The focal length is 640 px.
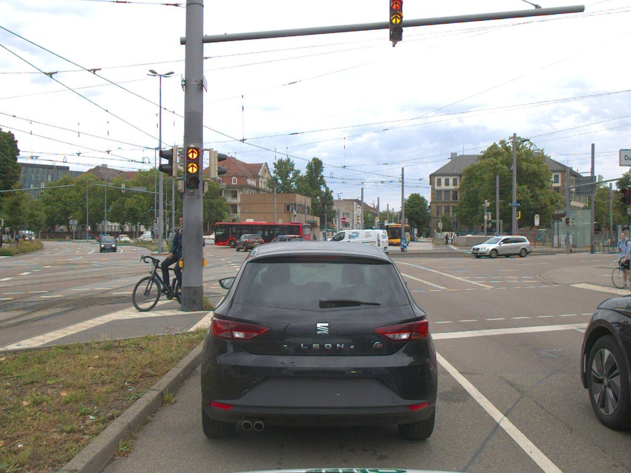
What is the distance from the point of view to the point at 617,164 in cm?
1992

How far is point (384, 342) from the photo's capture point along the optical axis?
166 inches

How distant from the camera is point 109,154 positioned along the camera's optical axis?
104 feet

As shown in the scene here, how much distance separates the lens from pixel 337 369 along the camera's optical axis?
4.18 meters

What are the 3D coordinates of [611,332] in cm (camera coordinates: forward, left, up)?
(552, -258, -80)

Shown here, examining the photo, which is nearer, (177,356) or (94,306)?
(177,356)

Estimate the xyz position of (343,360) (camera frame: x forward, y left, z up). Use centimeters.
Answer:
(411, -18, -76)

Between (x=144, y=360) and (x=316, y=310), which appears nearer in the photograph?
(x=316, y=310)

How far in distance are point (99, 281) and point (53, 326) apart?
12473mm

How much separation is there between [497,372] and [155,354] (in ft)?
13.2

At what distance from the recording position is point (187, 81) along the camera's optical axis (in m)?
12.9

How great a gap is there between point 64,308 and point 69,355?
23.1 feet

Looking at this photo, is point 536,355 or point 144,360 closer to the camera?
point 144,360

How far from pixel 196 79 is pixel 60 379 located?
7905 millimetres

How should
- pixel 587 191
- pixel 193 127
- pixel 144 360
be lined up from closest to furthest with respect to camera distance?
pixel 144 360 < pixel 193 127 < pixel 587 191

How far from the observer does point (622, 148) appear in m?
20.0

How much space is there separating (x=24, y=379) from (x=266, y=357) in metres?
3.45

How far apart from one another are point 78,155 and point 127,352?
27364 millimetres

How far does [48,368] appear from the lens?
6.76 meters

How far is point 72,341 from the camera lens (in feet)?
30.2

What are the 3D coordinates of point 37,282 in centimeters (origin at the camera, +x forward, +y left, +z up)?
(2229, 968, -153)

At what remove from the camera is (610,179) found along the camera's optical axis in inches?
1990

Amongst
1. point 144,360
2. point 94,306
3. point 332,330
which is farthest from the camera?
point 94,306
